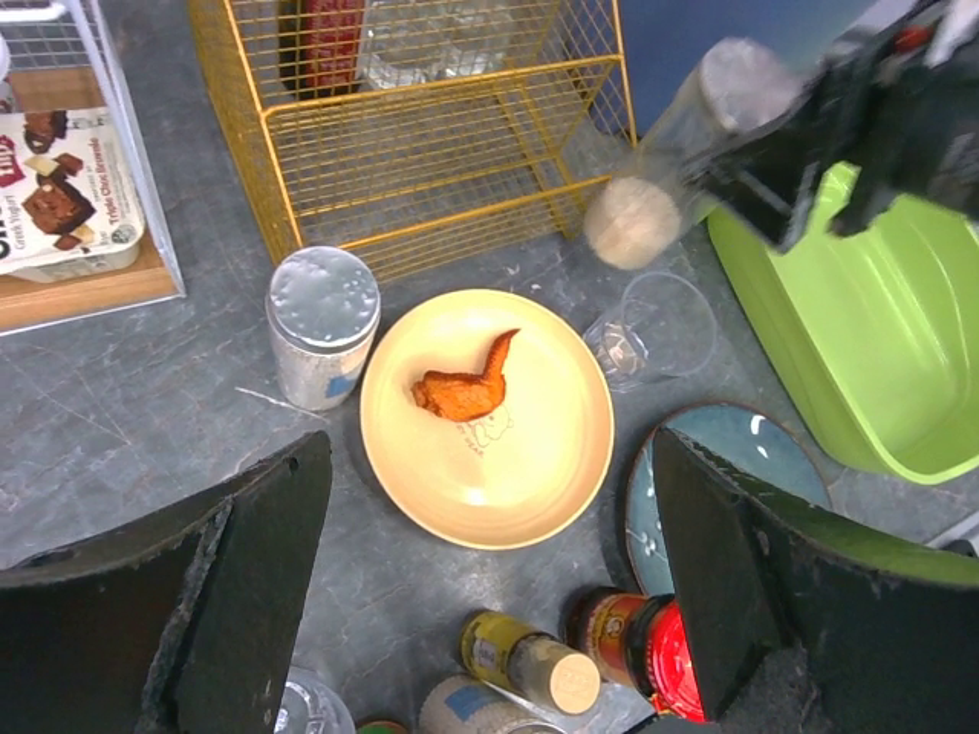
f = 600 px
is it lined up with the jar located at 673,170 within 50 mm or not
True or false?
false

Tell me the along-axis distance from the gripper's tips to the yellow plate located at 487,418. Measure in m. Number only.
0.195

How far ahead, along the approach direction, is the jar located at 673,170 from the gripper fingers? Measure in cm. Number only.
22.4

